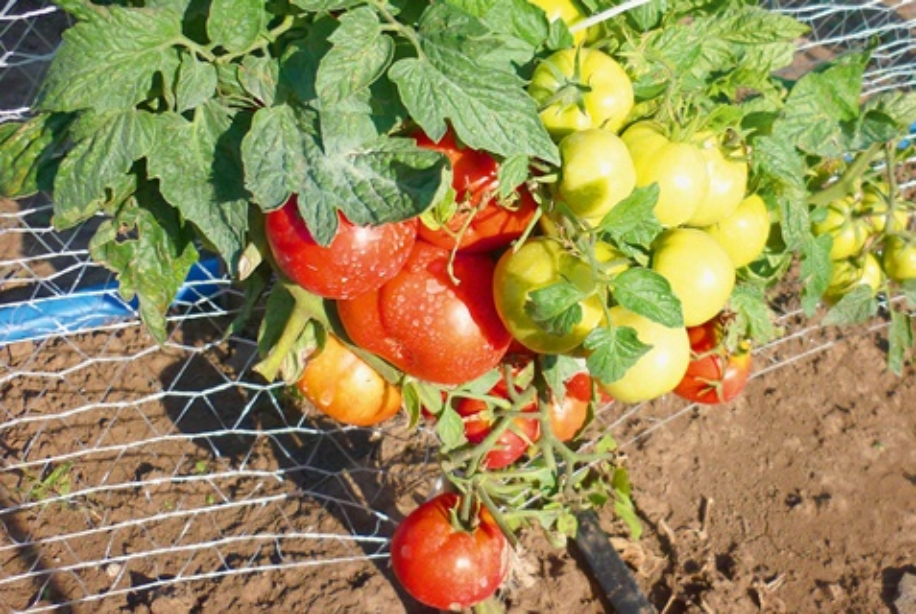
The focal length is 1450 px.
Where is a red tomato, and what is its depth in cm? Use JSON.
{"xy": [433, 317], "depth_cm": 78.3}
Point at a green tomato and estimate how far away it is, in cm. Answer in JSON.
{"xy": [542, 275], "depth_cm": 73.9}
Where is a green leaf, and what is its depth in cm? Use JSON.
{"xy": [204, 175], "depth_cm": 71.7}
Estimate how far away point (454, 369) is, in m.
0.80
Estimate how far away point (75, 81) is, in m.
0.68
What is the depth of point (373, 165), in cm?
71.0
